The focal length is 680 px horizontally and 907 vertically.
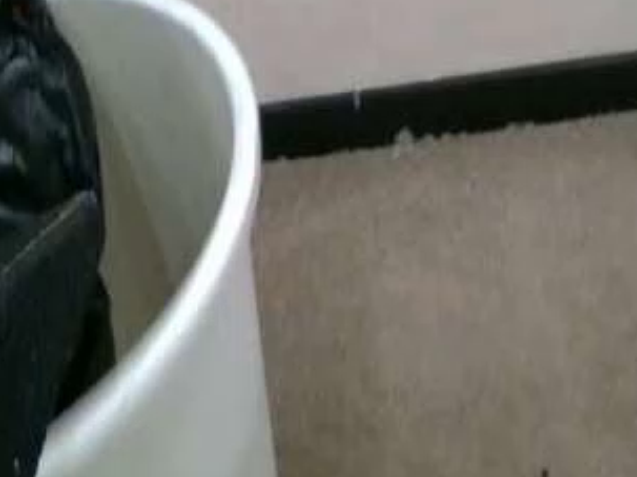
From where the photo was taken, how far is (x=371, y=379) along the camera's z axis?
549 millimetres

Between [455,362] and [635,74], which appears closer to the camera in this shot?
[455,362]

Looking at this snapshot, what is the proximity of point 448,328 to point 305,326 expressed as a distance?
12.1cm

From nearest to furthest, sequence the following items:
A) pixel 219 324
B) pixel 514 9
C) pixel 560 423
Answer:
pixel 219 324 → pixel 560 423 → pixel 514 9

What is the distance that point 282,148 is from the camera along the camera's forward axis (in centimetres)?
72.4

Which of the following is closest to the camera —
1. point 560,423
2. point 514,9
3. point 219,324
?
point 219,324

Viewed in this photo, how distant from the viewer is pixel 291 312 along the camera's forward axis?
0.604 m

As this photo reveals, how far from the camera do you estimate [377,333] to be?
1.889ft

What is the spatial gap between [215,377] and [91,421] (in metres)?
0.062

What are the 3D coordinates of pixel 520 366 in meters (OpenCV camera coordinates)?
(0.157, 0.075, 0.538)

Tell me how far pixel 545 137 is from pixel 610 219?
104mm

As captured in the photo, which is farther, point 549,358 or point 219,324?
point 549,358

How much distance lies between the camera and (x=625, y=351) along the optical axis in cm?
53.4

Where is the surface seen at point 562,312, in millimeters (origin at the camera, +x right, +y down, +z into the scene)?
(201, 45, 566)

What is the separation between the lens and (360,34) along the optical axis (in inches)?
26.31

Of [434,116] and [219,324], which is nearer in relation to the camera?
[219,324]

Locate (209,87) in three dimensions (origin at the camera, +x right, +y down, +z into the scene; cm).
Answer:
(-5.4, -5.6, 33.5)

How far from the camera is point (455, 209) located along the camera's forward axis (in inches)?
25.65

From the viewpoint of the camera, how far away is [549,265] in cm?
59.6

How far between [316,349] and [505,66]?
299 mm

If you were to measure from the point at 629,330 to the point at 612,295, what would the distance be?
3.1cm

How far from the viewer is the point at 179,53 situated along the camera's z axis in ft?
1.140
